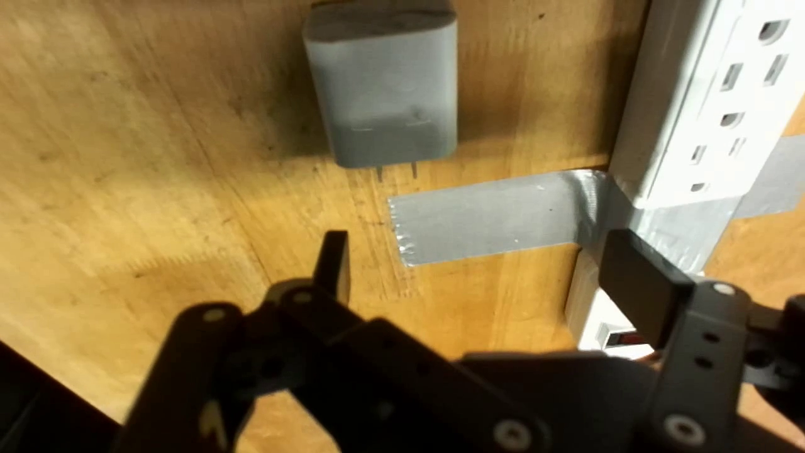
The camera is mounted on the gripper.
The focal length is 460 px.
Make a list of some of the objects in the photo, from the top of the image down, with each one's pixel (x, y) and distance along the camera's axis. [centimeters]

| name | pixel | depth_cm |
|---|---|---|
| white power adapter | [384, 72] | 12.9 |
| white power strip | [716, 85] | 13.9 |
| silver duct tape strip | [580, 207] | 20.9 |

